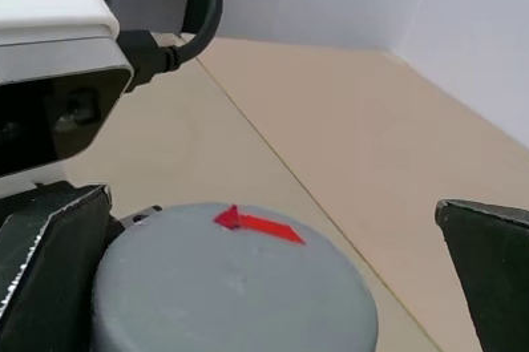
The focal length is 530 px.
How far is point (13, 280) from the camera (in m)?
0.063
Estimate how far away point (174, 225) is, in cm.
9.5
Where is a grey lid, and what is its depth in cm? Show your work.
Pixel: (231, 312)
Edge pixels: (93, 301), (376, 346)
Apparent span = sqrt((376 - 93)^2 + (346 - 301)^2) = 287 px
Actual span: about 4.4 cm
Depth = focal length * actual span / apparent span = 530 * 4.4 / 287 = 8.1 cm
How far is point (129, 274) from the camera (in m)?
0.083
